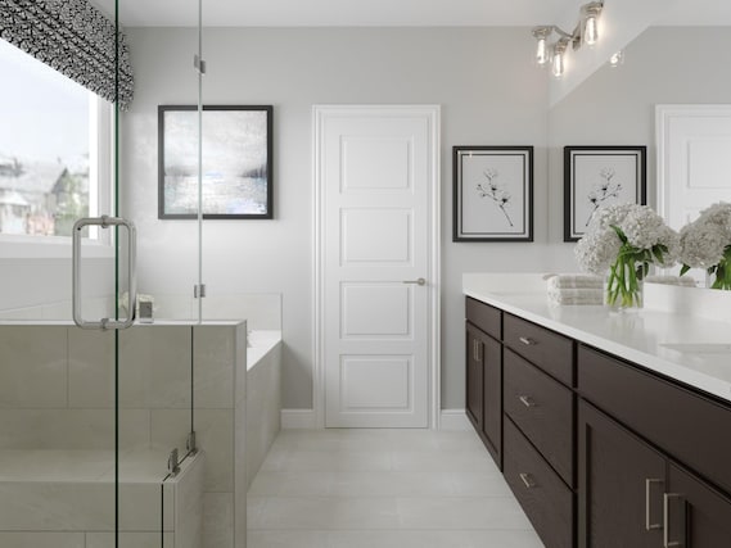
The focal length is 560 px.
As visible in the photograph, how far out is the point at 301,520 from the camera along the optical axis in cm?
229

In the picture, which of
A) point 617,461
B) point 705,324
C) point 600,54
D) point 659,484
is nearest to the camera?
point 659,484

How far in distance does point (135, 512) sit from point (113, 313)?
56 centimetres

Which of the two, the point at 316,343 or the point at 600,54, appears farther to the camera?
the point at 316,343

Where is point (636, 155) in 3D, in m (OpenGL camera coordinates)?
(1.13, 0.49, -2.32)

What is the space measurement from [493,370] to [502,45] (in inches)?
80.9

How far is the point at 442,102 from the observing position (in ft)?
11.4

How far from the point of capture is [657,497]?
1092 mm

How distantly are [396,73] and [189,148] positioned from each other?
1.90 metres

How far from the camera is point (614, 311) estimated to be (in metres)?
2.13

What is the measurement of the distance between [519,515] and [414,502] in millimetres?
446

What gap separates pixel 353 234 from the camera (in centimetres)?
349

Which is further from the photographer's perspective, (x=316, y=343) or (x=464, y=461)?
(x=316, y=343)

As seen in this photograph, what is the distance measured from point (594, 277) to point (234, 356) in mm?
1631

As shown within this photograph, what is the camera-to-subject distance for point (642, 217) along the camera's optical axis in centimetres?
203

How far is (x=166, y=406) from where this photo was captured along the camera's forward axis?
1.70 m

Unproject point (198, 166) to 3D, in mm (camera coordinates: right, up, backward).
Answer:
(-619, 400, -2081)

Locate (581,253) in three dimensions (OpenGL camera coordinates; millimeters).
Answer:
(862, 82, -2227)

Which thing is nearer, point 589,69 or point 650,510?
point 650,510

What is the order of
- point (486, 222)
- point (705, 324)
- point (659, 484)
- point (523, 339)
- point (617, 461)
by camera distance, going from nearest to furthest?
1. point (659, 484)
2. point (617, 461)
3. point (705, 324)
4. point (523, 339)
5. point (486, 222)

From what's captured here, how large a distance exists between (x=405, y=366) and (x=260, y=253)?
45.3 inches

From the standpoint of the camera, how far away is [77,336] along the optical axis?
1.37 m

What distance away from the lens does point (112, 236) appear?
139 cm
